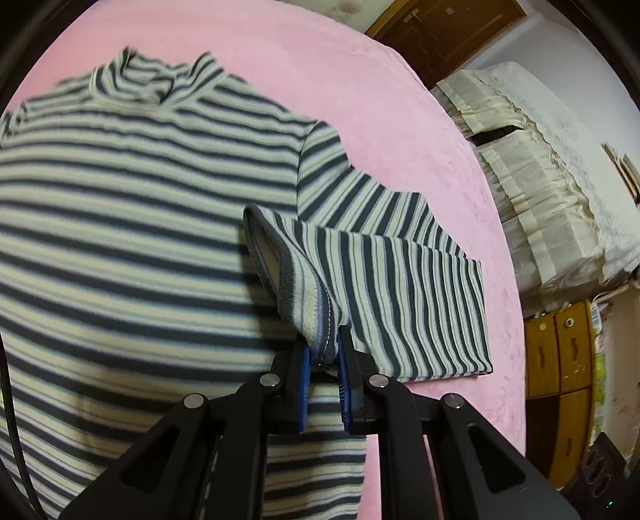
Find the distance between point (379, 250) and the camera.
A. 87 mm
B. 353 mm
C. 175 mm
C
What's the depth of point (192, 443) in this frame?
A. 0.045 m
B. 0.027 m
A
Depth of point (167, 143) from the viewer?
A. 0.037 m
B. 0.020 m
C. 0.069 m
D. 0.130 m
D
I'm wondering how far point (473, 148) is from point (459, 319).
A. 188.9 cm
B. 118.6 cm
B
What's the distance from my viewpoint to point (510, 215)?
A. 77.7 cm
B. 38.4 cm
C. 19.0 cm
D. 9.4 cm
A
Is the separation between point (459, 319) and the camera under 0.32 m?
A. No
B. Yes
B
